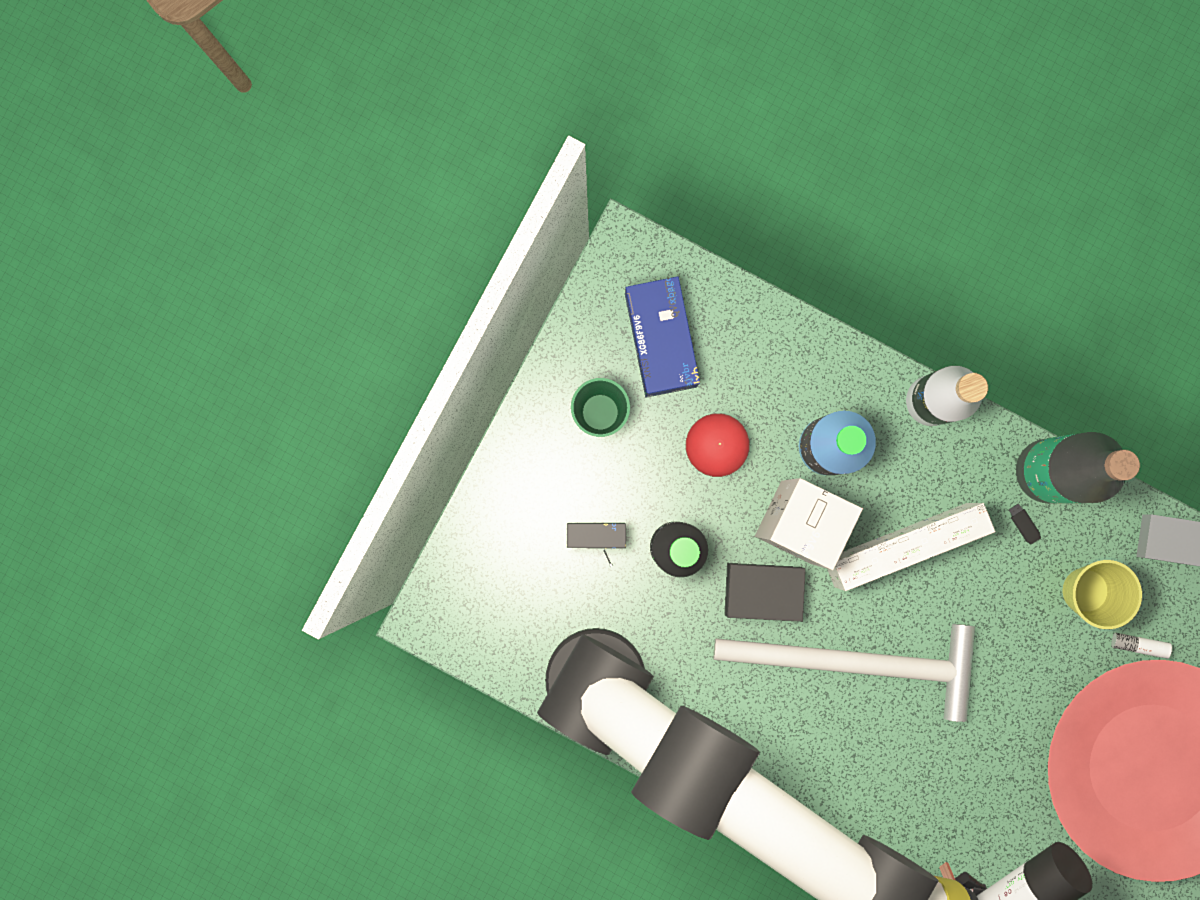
Q: How far is the cup near (x=600, y=407) from where the picture was taken?
A: Approximately 2.06 m.
Q: What distance separates the bottle near (x=1075, y=468) from the camera?
A: Approximately 1.85 m.
Q: What's the distance from my viewpoint to the box near (x=661, y=337)?
A: Approximately 2.00 m.
Q: What's the depth of point (x=1088, y=850) in this frame?
A: Approximately 2.03 m.
Q: Which is the more faraway one, point (x=1102, y=608) or point (x=700, y=767)?
A: Point (x=1102, y=608).
Q: Okay, point (x=761, y=762) versus point (x=26, y=767): which one's closer to the camera?
A: Point (x=761, y=762).
Q: How far is point (x=1178, y=788) from where the picture was taken?
A: Approximately 2.05 m.
Q: What's the depth to point (x=122, y=781)?
A: Approximately 2.98 m.
